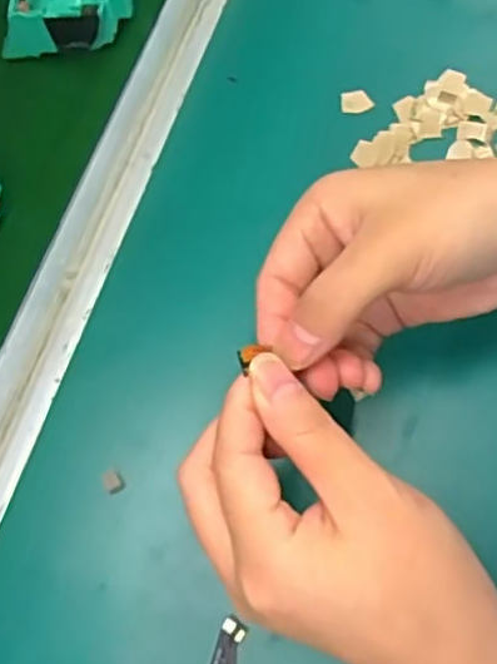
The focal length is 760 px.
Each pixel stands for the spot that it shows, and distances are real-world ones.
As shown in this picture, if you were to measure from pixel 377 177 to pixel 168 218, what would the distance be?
0.152m

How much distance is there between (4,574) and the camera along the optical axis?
35.8 cm

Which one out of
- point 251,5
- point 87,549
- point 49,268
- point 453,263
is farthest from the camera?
point 251,5

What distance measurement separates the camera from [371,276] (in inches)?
10.67

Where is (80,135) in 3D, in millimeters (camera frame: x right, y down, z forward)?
(-98, -116, 442)

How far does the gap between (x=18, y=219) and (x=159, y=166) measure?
85 mm

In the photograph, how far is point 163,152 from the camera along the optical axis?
42.5cm

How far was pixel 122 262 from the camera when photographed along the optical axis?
40.7cm

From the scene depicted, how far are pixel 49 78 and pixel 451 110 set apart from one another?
9.31 inches

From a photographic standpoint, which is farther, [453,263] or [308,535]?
[453,263]

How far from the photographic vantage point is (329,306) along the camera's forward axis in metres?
0.272

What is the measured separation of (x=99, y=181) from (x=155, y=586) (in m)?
0.215

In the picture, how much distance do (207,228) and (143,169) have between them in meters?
0.051

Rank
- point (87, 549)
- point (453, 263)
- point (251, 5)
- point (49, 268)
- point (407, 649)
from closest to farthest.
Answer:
point (407, 649) → point (453, 263) → point (87, 549) → point (49, 268) → point (251, 5)

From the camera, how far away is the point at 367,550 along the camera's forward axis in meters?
0.251

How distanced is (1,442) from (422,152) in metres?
0.268

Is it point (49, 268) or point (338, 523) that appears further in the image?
point (49, 268)

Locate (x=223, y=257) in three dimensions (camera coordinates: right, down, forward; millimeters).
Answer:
(-13, -41, 407)

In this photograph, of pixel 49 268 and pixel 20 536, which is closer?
pixel 20 536

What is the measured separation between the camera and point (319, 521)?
0.848ft

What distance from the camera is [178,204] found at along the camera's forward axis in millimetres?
416

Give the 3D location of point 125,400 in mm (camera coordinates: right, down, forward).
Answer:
(-60, 33, 382)

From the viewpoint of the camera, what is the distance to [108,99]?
0.450 m
